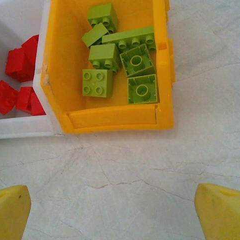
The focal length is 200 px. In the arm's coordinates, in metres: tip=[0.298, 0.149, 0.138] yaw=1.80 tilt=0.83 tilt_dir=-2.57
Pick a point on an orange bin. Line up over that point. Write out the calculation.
Orange bin: pixel (116, 120)
Where the gripper would land: (153, 187)
Gap right in the image ≈ -0.025 m
Gap up in the image ≈ 0.064 m
Image right, in the arm's axes = (cos(yaw), sin(yaw)) = (cos(1.80), sin(1.80)) = (-0.227, 0.974)
Image up, in the arm's axes = (-sin(yaw), cos(yaw)) = (-0.974, -0.227)
Move = gap right × image right + gap up × image up = -0.025 × (-0.227, 0.974) + 0.064 × (-0.974, -0.227) = (-0.057, -0.039) m
Target = tip + move = (0.298, 0.149) + (-0.057, -0.039) = (0.241, 0.110) m
Length of the move = √((-0.057)² + (-0.039)²) = 0.069 m
Already lined up (within 0.02 m)? 0.069 ≥ 0.02, so no
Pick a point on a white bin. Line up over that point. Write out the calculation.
White bin: pixel (13, 129)
Where the gripper would land: (153, 187)
Gap right in the image ≈ -0.157 m
Gap up in the image ≈ 0.068 m
Image right, in the arm's axes = (cos(yaw), sin(yaw)) = (cos(1.80), sin(1.80)) = (-0.227, 0.974)
Image up, in the arm's axes = (-sin(yaw), cos(yaw)) = (-0.974, -0.227)
Move = gap right × image right + gap up × image up = -0.157 × (-0.227, 0.974) + 0.068 × (-0.974, -0.227) = (-0.031, -0.168) m
Target = tip + move = (0.298, 0.149) + (-0.031, -0.168) = (0.267, -0.019) m
Length of the move = √((-0.031)² + (-0.168)²) = 0.171 m
Already lined up (within 0.02 m)? 0.171 ≥ 0.02, so no
